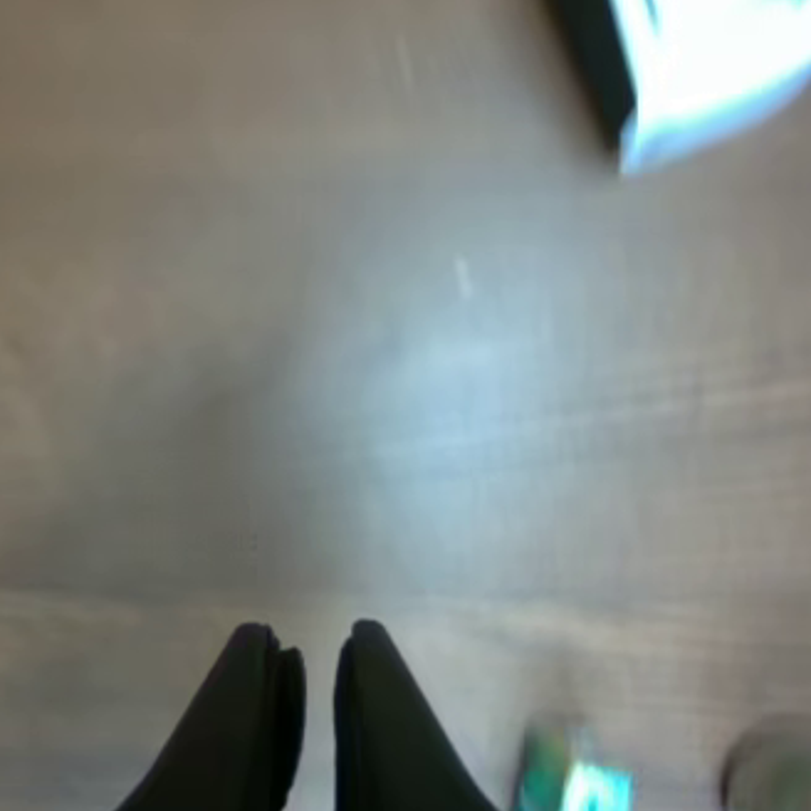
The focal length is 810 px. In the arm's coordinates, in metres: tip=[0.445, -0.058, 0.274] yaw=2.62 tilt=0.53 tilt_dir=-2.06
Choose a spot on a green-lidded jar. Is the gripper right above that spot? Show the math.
Green-lidded jar: pixel (799, 780)
Where the gripper would land: (295, 500)
Gap right in the picture ≈ 0.204 m
Gap up in the picture ≈ -0.106 m
Picture right, in the arm's axes = (cos(yaw), sin(yaw)) = (cos(2.62), sin(2.62)) = (-0.867, 0.498)
Picture up, in the arm's axes = (-sin(yaw), cos(yaw)) = (-0.498, -0.867)
Move = gap right · picture right + gap up · picture up = 0.204 · (-0.867, 0.498) + (-0.106) · (-0.498, -0.867) = (-0.124, 0.193) m
New position = tip + move = (0.445, -0.058) + (-0.124, 0.193) = (0.321, 0.135) m
Distance to move = √((-0.124)² + 0.193²) = 0.229 m
Lined up (within 0.02 m)? 0.229 ≥ 0.02, so no
